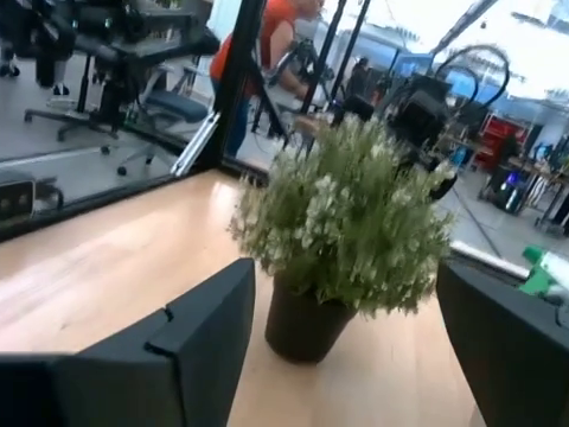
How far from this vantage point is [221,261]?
472mm

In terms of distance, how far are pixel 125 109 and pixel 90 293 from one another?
22.89 inches

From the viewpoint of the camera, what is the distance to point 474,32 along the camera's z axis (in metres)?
4.454

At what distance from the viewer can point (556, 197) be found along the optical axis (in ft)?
14.846

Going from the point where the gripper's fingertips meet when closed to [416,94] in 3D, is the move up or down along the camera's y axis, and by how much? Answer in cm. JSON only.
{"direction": "up", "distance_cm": 18.4}

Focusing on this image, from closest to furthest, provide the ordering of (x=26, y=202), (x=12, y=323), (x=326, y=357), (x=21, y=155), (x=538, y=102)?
(x=12, y=323), (x=326, y=357), (x=26, y=202), (x=21, y=155), (x=538, y=102)

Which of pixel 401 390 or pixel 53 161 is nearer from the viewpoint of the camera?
pixel 401 390

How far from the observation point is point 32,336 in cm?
29.7

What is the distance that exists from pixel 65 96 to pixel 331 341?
12.816 ft

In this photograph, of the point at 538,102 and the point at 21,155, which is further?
the point at 538,102

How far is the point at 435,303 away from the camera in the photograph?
54.4 cm

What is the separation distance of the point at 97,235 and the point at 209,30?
701 mm

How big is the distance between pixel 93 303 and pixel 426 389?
12.61 inches

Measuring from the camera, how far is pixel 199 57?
0.969 metres

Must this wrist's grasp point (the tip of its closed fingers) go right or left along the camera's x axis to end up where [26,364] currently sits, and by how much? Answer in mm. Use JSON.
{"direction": "left", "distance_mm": 43}

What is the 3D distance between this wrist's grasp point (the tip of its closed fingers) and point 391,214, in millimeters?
153

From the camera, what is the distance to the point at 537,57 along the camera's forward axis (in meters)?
4.263

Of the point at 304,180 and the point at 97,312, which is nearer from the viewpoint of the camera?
the point at 304,180

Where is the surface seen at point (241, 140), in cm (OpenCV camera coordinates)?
(-8.7, -15.0, 80.4)

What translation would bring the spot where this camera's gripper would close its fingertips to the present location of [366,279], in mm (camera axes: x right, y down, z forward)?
(35, 24, 138)

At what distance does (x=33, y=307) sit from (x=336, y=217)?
256 millimetres

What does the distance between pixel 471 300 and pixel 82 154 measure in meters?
3.041

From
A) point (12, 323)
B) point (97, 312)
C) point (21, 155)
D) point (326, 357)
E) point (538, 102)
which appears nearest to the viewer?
point (12, 323)

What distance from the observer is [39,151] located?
257.1 centimetres

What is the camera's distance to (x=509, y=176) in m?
4.663

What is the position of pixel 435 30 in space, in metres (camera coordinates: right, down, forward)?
(1.839, -2.222, 4.508)

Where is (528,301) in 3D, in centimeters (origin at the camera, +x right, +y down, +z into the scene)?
(4.9, 1.8, 7.3)
